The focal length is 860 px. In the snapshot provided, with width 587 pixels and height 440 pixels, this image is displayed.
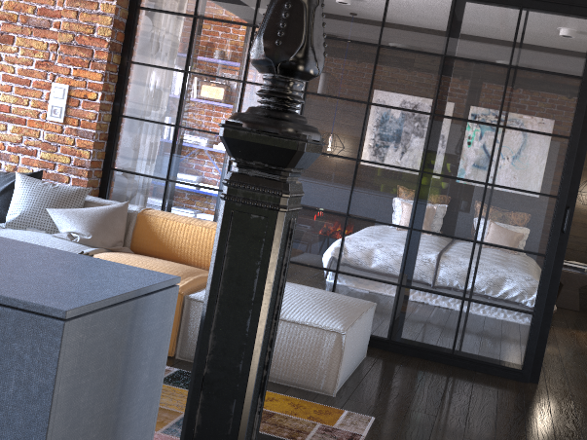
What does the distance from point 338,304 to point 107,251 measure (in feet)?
4.67

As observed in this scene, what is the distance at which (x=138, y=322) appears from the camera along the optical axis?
2.09 metres

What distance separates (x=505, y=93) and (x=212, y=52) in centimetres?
196

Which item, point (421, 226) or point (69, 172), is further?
point (69, 172)

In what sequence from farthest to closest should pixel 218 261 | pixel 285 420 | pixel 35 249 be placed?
pixel 285 420, pixel 35 249, pixel 218 261

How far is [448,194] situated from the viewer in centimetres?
550

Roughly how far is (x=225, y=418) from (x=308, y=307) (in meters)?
2.66

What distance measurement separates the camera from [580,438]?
14.5 feet

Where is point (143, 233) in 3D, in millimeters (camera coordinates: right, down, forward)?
(-929, 81, 5397)

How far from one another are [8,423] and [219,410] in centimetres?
45

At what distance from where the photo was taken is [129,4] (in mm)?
5956

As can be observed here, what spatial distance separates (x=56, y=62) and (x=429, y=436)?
359 centimetres

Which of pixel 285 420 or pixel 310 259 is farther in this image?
pixel 310 259

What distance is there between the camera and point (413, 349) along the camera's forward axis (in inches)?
220

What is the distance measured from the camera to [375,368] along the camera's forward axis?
16.8 ft

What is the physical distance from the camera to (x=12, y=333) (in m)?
1.76

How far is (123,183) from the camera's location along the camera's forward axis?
6.05 metres

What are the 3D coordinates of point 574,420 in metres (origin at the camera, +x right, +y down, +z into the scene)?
(1.56, 1.11, 4.75)

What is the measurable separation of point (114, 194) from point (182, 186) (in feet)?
1.66

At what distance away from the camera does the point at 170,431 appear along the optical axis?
138 inches

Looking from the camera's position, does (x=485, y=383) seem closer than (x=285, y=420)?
No

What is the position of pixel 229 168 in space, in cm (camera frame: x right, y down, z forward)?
(-43, -34, 584)

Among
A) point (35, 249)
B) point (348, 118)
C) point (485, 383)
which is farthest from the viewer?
point (348, 118)
